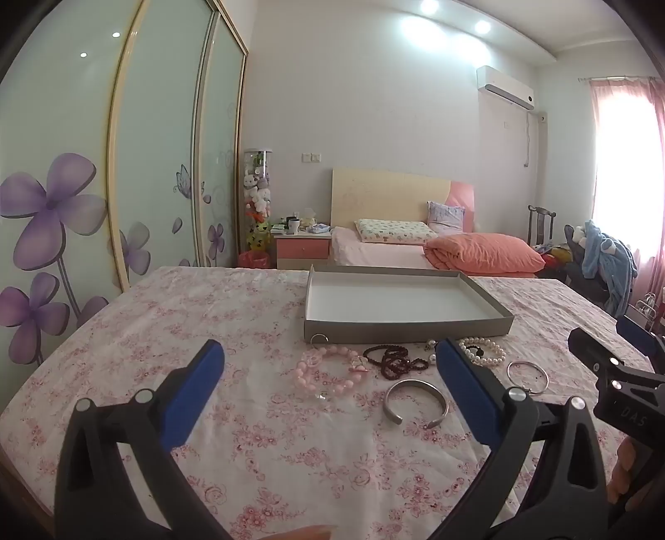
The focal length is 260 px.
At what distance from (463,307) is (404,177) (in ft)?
6.835

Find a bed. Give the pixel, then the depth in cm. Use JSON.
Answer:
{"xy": [416, 249], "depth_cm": 183.7}

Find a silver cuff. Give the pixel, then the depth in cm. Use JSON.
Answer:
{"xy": [416, 401], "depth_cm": 23.0}

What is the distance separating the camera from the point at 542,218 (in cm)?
203.1

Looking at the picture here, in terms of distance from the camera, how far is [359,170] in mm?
2187

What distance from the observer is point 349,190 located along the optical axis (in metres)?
2.235

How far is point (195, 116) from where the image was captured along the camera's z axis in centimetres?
119.3

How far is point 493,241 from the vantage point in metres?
1.308

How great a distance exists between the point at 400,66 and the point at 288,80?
3.665ft

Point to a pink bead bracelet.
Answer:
(331, 370)

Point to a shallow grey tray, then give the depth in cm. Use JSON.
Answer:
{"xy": [410, 326], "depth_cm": 31.5}

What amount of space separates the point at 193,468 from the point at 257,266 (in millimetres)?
1941

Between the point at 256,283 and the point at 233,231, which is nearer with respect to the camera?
the point at 256,283

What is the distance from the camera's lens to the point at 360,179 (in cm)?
221.2

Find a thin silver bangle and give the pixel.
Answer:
[528, 376]

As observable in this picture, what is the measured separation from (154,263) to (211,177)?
0.861 m

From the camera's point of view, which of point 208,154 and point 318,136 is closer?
point 208,154

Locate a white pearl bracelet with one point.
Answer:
(484, 351)

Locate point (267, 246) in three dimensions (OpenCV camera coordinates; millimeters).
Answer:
(-566, -216, 2195)

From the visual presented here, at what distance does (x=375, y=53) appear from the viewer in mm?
1807

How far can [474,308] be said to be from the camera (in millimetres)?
420

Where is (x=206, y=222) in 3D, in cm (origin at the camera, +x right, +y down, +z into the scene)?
(-85.5, -33.3, 157.8)

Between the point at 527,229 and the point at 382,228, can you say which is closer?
the point at 382,228
